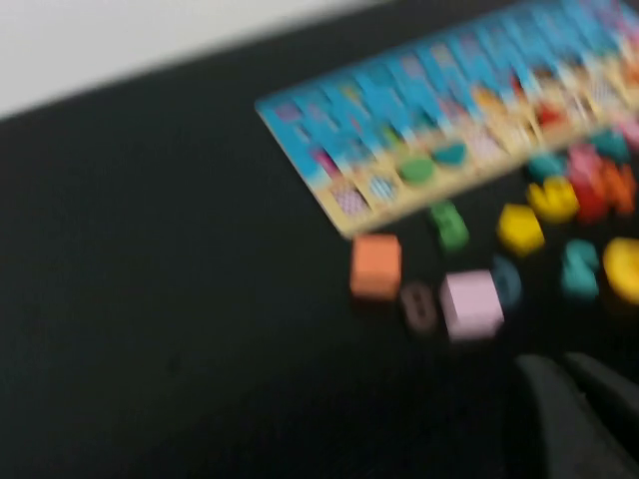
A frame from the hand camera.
Let me know the depth of the point at (280, 282).

About 510 mm.

Let me know the depth of the point at (314, 17).

About 712 mm.

Let me know the depth of the point at (68, 70).

About 602 mm.

Let me know the depth of the point at (433, 455).

About 430 mm.

Let me know the depth of the point at (453, 38).

About 690 mm.

Let me know the depth of the point at (187, 36).

About 653 mm.

what depth is the point at (286, 391) at

About 455 mm.

